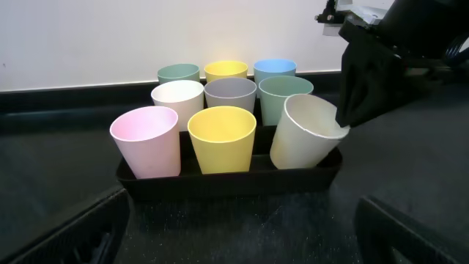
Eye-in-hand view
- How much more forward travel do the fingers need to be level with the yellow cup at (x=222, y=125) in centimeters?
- approximately 19.8 cm
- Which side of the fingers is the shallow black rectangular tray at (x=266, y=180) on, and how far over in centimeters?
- right: 3.2 cm
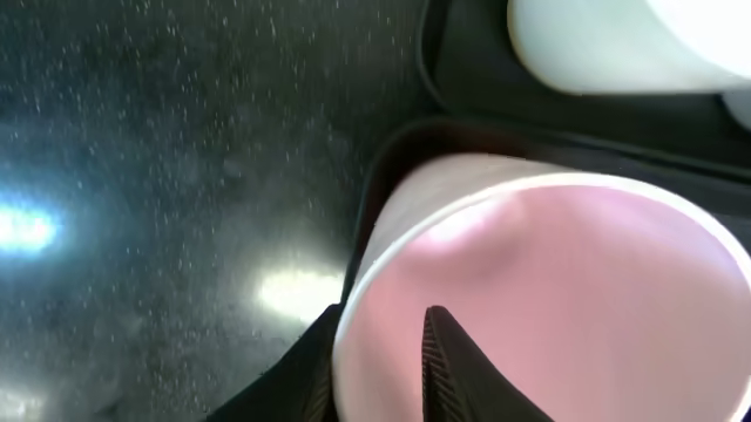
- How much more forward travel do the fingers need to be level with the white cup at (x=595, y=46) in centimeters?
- approximately 3.1 cm
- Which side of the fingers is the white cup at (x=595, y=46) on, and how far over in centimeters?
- right: 5.2 cm
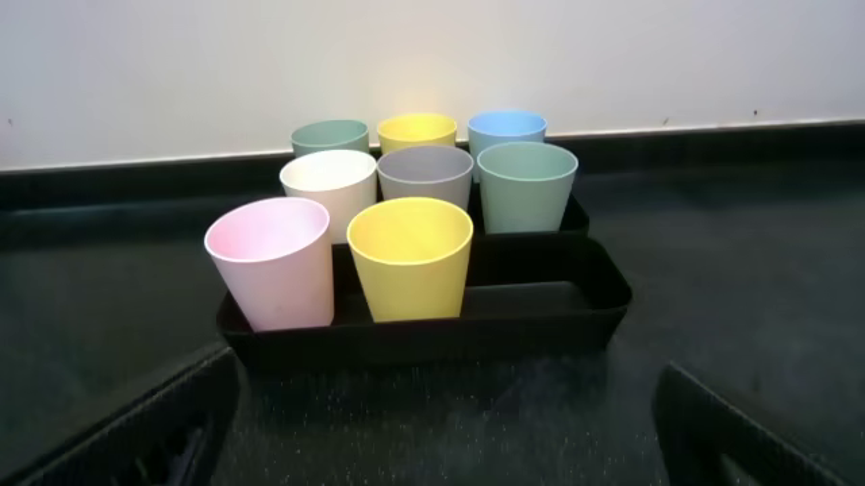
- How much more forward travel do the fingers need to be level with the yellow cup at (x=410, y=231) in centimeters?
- approximately 19.9 cm
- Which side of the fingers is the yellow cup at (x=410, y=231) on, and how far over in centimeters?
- left: 2.2 cm
